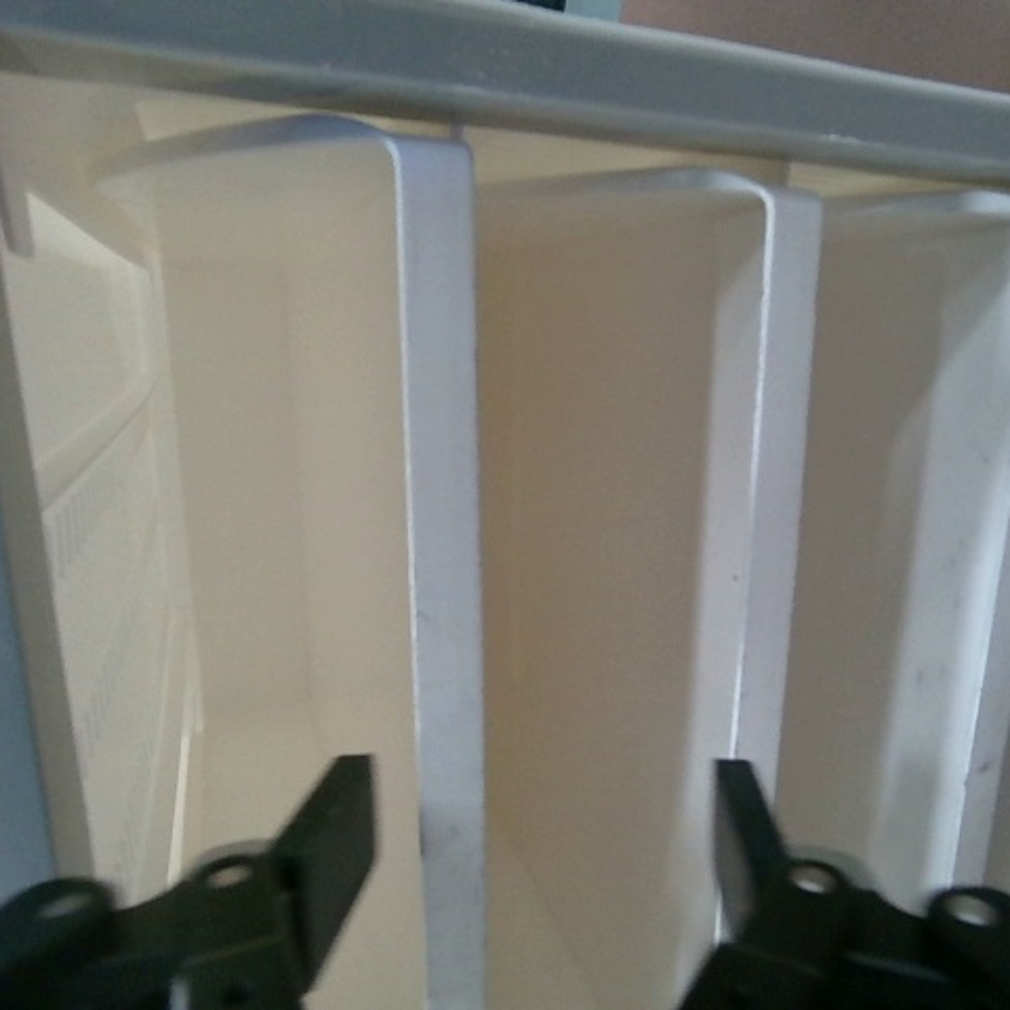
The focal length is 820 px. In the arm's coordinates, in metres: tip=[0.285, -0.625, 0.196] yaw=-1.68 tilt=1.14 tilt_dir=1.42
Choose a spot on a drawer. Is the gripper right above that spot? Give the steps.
Drawer: pixel (438, 524)
Spot straight below the gripper: (939, 737)
Gap right in the picture ~ 0.022 m (measured in the arm's xy plane; from this camera angle, the point appears left of the landing spot)
Gap up in the picture ~ 0.062 m
Picture right, in the arm's axes = (cos(yaw), sin(yaw)) = (cos(-1.68), sin(-1.68)) = (-0.109, -0.994)
Picture up, in the arm's axes = (-sin(yaw), cos(yaw)) = (0.994, -0.109)
Move = gap right * picture right + gap up * picture up = 0.022 * (-0.109, -0.994) + 0.062 * (0.994, -0.109) = (0.059, -0.029) m
Target = tip + move = (0.285, -0.625) + (0.059, -0.029) = (0.344, -0.654) m
Length of the move = sqrt(0.059**2 + (-0.029)**2) = 0.066 m
Lined up (within 0.02 m)? 0.066 >= 0.02, so no
